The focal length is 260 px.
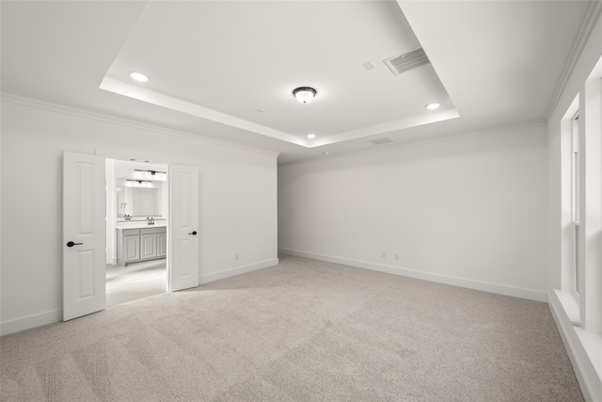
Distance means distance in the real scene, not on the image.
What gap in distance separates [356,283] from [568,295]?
2.72 meters

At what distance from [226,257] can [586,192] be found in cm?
498

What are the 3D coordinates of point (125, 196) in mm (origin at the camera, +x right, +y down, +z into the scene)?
(-4358, -117, 6484)

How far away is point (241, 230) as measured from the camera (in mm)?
5473

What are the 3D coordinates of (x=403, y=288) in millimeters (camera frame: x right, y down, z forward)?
(1754, 1490, 4445)

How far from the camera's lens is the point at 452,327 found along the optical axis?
3.04 m

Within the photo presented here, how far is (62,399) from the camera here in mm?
1915

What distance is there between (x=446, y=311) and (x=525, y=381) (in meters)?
1.41

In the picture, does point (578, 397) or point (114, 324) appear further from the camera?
point (114, 324)

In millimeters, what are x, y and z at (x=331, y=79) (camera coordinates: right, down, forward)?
(344, -1364, 2936)

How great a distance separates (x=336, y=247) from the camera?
21.1ft

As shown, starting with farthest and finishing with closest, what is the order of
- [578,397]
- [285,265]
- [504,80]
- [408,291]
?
[285,265], [408,291], [504,80], [578,397]

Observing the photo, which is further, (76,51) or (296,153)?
(296,153)

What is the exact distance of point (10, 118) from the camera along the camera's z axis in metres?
2.96

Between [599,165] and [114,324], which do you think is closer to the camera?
[599,165]

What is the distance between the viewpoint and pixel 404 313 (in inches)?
136

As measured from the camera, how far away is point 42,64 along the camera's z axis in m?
2.31

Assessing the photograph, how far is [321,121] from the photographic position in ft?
14.6

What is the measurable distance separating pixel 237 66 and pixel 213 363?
9.36 ft

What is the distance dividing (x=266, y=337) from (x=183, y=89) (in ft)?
9.98

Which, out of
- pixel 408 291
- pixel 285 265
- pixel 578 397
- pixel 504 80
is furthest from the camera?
pixel 285 265

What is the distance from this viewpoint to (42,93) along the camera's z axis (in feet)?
9.52

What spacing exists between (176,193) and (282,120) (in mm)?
2158
